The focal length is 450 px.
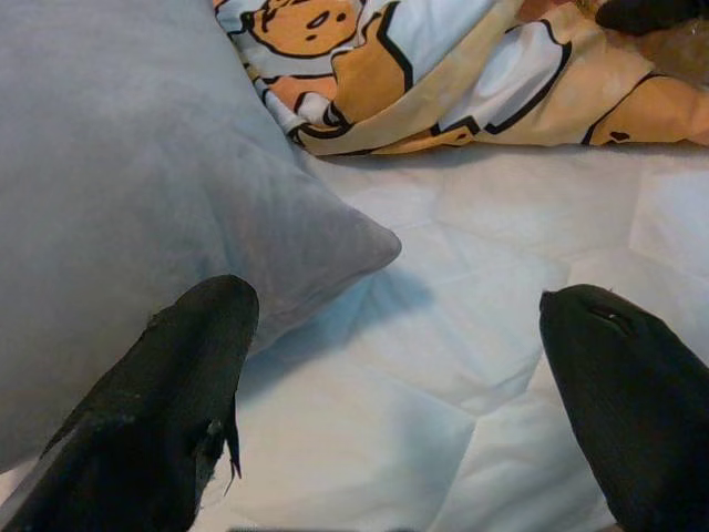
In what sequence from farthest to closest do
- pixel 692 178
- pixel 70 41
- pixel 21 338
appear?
pixel 692 178, pixel 70 41, pixel 21 338

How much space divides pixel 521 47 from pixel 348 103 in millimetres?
120

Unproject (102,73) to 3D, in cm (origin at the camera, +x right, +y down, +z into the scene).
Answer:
(-12.8, -9.7, 22.5)

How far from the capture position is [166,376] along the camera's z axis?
65mm

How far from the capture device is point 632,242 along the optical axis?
28.8 centimetres

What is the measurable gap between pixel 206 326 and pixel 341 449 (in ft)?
0.69

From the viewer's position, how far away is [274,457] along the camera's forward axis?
0.27 m

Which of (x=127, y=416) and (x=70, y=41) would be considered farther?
(x=70, y=41)

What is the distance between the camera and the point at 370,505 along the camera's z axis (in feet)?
0.85

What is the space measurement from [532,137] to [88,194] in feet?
0.87

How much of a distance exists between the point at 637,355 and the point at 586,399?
0.01 m

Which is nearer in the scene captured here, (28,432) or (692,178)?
(28,432)

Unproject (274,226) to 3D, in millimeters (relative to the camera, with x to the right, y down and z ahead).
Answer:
(-39, -19, 209)

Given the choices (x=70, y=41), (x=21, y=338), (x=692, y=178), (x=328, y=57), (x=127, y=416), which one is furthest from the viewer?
(x=328, y=57)

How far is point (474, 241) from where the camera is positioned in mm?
302

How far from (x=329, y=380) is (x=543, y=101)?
22.4cm

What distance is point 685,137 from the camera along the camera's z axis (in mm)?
295

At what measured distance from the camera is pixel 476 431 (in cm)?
26.8

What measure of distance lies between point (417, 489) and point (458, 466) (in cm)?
2.7

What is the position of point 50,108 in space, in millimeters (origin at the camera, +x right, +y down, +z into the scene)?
(-145, -75, 212)

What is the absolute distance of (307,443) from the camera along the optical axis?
266mm

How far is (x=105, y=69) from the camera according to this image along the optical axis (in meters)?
0.23
